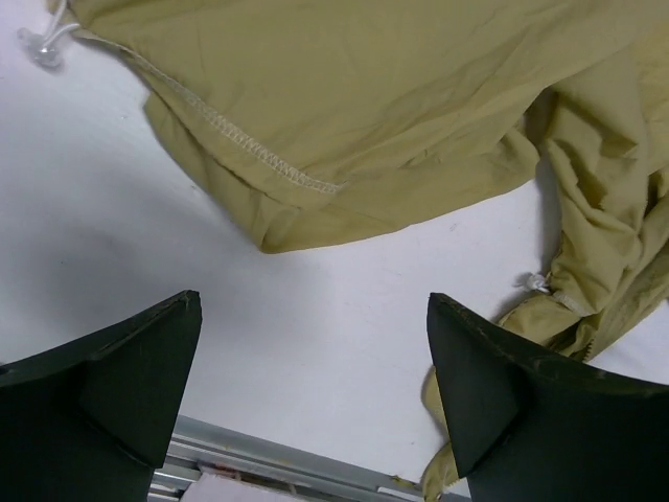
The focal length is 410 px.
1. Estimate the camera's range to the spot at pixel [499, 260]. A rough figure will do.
30 cm.
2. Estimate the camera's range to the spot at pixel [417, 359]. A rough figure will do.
31 cm.
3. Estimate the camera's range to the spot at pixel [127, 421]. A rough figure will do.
10 cm.
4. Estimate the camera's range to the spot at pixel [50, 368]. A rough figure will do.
8 cm.
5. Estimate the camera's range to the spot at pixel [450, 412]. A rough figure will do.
12 cm.
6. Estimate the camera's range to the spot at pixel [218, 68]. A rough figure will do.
19 cm.
